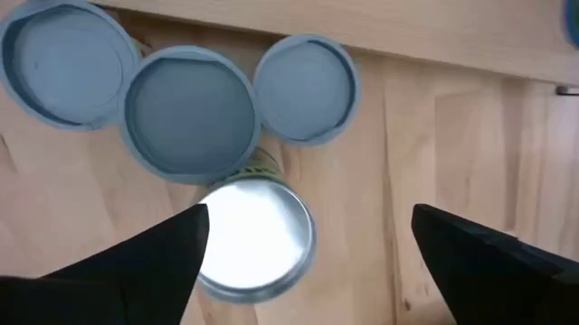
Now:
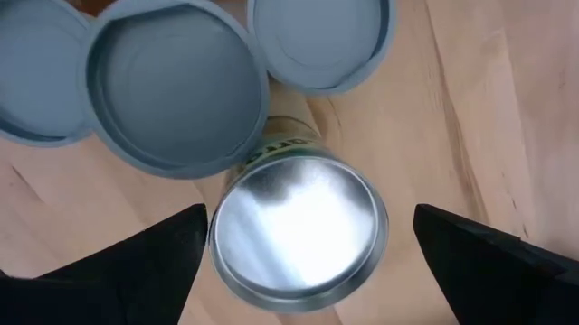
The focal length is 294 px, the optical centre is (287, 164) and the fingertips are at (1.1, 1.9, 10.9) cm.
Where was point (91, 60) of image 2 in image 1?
[137, 78]
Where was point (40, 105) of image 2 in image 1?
[67, 93]
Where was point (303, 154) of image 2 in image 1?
[270, 180]
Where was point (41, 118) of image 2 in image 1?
[63, 104]
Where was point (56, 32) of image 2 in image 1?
[103, 44]
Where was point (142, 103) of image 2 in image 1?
[160, 117]
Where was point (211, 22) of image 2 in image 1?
[228, 75]
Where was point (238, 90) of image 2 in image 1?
[236, 127]
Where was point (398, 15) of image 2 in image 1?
[361, 100]
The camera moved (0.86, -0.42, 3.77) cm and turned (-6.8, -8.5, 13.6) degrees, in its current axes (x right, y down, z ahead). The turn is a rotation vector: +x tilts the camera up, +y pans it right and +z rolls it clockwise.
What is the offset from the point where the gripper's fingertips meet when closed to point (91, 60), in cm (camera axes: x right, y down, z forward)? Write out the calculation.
Match in image 1: (137, 78)
Lens distortion: small
Without the rotation = (137, 78) rotated by (6.8, 8.5, -13.6) degrees = (165, 78)
Parallax in x = 165 - 91 = 74 px
Pixels from centre = 165 - 287 = -122 px
Depth = (focal length × move right - pixels from centre × move ahead) / parallax = (294 × 0.86 - (-122) × 3.77) / 74 = (252.84 - (-459.94)) / 74 = 712.78 / 74 = 9.6 cm
Right of the camera = (x - centre x) × depth / focal length = (91 - 287) × 9.6 / 294 = -6.4 cm
Down from the camera = (y - centre y) × depth / focal length = (60 - 164) × 9.6 / 294 = -3.4 cm
Offset = (right, down, depth) - fingertips = (-6.4, -3.4, 9.6) - (1.1, 1.9, 10.9) = (-7.5, -5.3, -1.3) cm
Would closing now pinch that exact spot? no
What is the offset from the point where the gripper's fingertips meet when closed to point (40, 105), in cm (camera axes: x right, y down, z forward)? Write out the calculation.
Match in image 1: (67, 93)
Lens distortion: small
Without the rotation = (67, 93) rotated by (6.8, 8.5, -13.6) degrees = (111, 110)
Parallax in x = 111 - 40 = 71 px
Pixels from centre = 111 - 287 = -176 px
Depth = (focal length × move right - pixels from centre × move ahead) / parallax = (294 × 0.86 - (-176) × 3.77) / 71 = (252.84 - (-663.52)) / 71 = 916.36 / 71 = 12.9 cm
Right of the camera ≈ -11.0 cm
Down from the camera ≈ -2.6 cm
Offset = (right, down, depth) - fingertips = (-11.0, -2.6, 12.9) - (1.1, 1.9, 10.9) = (-12.1, -4.5, 2.0) cm
Would closing now pinch that exact spot? no
